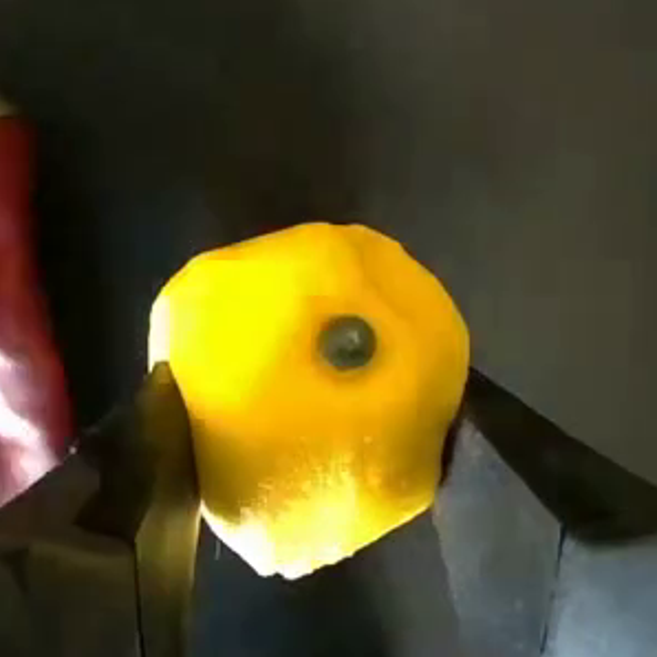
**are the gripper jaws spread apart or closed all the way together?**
they're spread apart, with something between them.

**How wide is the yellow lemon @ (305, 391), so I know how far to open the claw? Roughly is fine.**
4cm

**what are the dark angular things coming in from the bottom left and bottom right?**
they look like the gripper's fingers.

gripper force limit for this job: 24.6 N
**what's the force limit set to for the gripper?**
24.6 N

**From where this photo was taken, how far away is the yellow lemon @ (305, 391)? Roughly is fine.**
8cm

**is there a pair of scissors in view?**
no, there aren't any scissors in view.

